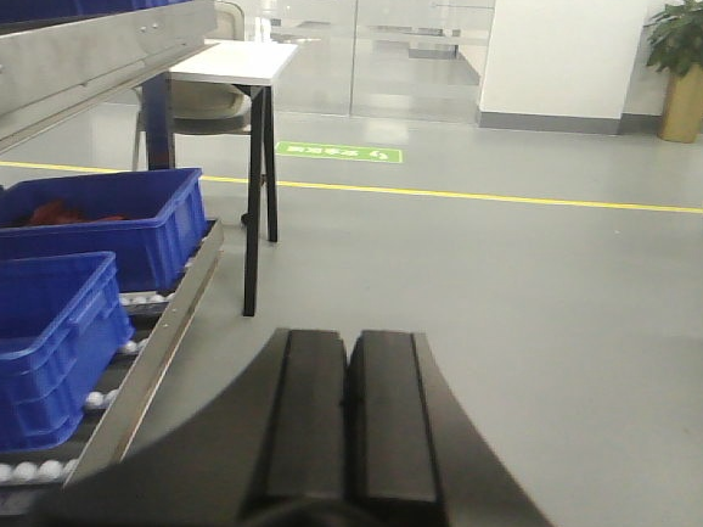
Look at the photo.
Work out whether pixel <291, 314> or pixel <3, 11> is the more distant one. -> Pixel <291, 314>
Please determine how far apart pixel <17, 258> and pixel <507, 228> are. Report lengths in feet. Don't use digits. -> Seven feet
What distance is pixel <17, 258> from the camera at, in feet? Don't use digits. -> Three feet
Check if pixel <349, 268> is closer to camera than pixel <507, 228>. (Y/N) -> Y
